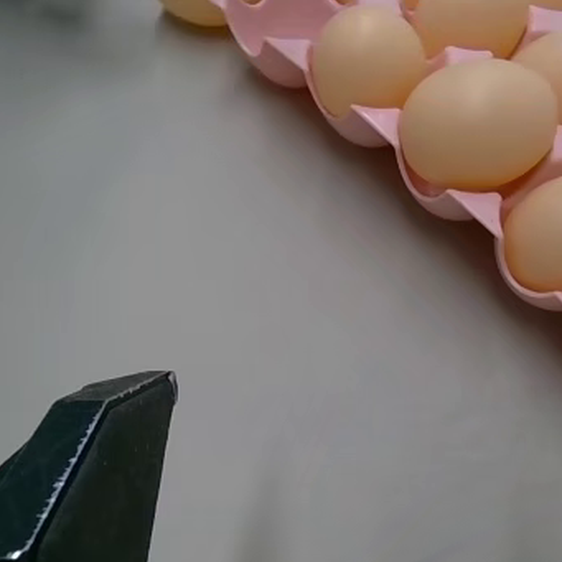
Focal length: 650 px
The span of the egg near (477, 127) from edge to edge is 4.8 cm.
The range from the camera to the egg near (477, 127) is 19.2 cm.
